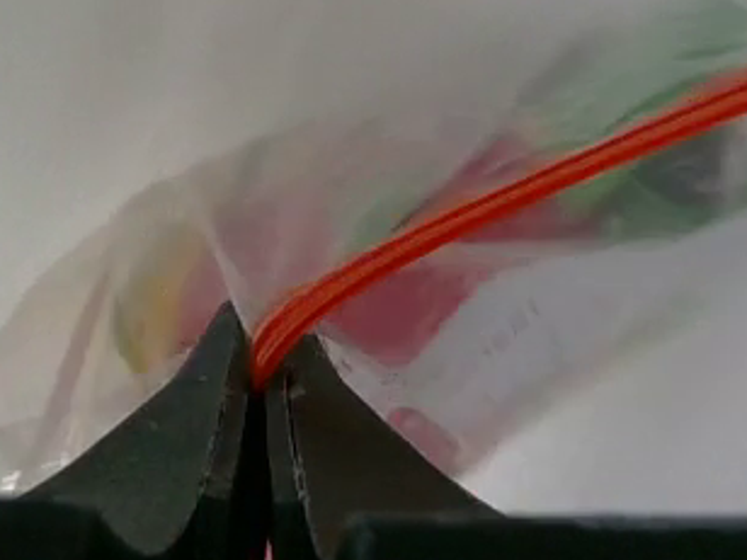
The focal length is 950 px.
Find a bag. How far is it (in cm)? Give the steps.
Pixel: (544, 253)
Endpoints: (454, 85), (578, 377)
Span in the image = sqrt((578 - 454)**2 + (377 - 85)**2) = 317 px
True span ~ 13.8 cm
Distance from the camera = focal length * true span / span in the image = 950 * 13.8 / 317 = 41.4 cm
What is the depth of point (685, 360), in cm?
40.8
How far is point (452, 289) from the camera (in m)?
0.415
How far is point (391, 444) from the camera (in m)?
0.090
